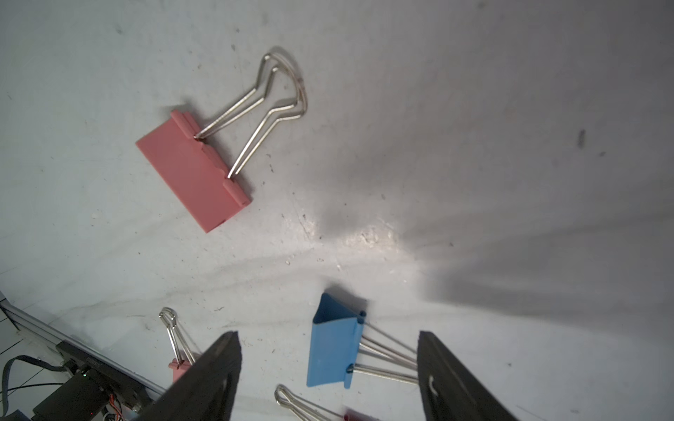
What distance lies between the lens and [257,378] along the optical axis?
18.9 centimetres

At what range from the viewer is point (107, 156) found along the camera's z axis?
15.0cm

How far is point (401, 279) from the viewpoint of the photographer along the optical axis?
0.348 ft

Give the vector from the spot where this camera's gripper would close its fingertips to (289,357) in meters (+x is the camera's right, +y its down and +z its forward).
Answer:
(-0.028, 0.043, 0.066)

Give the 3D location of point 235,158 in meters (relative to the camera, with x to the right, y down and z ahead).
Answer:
(-0.046, -0.024, 0.115)

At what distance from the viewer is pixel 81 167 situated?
166mm

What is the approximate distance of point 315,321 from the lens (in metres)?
0.121

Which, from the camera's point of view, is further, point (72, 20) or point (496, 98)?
point (72, 20)

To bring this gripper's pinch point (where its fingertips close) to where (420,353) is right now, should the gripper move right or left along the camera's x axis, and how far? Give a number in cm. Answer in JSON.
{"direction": "right", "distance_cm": 3.5}

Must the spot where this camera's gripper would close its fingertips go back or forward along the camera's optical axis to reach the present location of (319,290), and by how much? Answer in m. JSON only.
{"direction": "forward", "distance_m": 0.032}

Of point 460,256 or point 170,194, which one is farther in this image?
point 170,194

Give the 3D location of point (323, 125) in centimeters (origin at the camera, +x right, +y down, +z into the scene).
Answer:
(-0.2, -3.1, 9.2)

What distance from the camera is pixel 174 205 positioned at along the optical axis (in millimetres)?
145

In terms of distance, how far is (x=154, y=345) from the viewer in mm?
239

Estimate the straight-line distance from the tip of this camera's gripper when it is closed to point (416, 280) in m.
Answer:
0.044

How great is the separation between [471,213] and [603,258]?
40mm

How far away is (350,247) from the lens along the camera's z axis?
0.359 ft

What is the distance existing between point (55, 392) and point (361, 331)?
0.455 m

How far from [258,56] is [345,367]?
150 mm

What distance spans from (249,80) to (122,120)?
91 millimetres

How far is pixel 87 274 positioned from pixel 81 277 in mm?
18

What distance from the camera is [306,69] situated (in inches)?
3.40

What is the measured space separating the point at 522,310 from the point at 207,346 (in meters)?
0.220

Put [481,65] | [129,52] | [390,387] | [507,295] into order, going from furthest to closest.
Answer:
1. [390,387]
2. [129,52]
3. [507,295]
4. [481,65]

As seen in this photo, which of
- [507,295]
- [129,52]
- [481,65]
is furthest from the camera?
[129,52]

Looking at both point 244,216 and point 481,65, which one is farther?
point 244,216

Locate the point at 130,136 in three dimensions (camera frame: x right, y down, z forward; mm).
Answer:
(-113, -40, 135)
